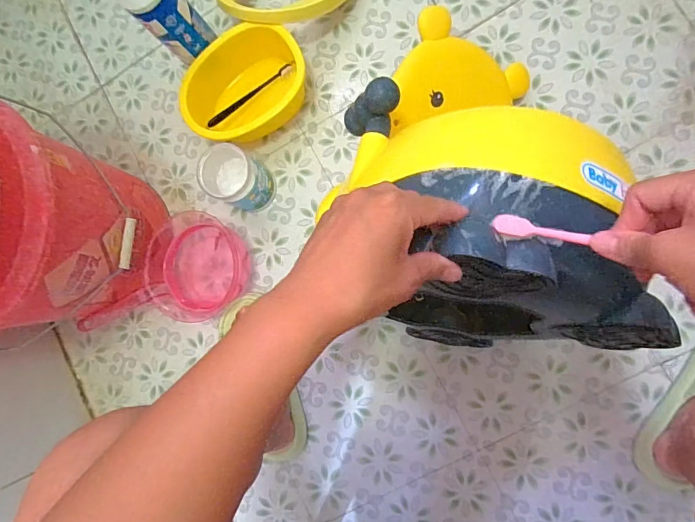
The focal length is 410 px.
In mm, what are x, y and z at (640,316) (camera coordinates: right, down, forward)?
(253, 48, 357)

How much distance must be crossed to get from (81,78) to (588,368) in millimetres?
1056

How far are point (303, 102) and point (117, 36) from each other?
41.2cm

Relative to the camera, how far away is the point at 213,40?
0.672 metres

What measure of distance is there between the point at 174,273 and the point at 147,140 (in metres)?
0.267

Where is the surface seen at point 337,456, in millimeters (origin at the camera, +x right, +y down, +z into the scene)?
(-16, 329, 696)

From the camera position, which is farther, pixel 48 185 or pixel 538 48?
pixel 538 48

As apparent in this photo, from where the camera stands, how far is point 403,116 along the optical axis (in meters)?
0.575

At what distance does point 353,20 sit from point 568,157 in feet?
1.692

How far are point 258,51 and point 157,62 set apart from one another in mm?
234

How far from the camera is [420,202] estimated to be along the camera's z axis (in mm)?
249

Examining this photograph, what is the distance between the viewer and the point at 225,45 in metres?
0.665

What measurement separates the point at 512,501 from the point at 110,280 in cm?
71.0

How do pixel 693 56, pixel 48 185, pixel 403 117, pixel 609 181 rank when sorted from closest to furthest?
pixel 609 181
pixel 48 185
pixel 403 117
pixel 693 56

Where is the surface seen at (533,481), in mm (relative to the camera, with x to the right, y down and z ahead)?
(289, 344, 644)

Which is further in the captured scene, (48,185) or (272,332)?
(48,185)

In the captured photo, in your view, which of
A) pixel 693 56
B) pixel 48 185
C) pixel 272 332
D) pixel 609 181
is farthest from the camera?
pixel 693 56

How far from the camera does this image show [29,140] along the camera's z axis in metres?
0.469

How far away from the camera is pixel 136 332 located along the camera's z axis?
775 mm

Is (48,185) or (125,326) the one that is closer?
(48,185)

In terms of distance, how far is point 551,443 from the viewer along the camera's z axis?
2.096 feet

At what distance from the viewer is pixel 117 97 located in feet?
2.615

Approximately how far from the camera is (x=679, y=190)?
232mm
